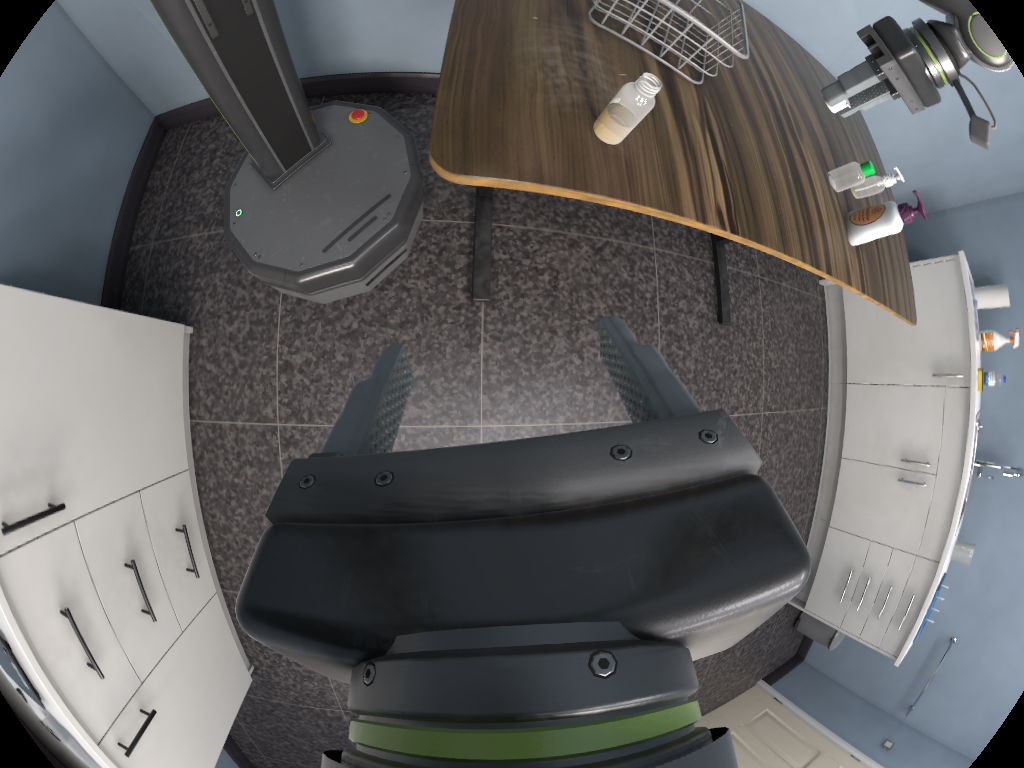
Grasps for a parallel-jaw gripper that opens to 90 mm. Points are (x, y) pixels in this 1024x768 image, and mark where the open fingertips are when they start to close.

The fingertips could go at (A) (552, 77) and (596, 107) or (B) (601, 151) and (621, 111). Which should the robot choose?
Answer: B

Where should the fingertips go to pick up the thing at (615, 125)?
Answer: [[587, 112], [632, 146]]

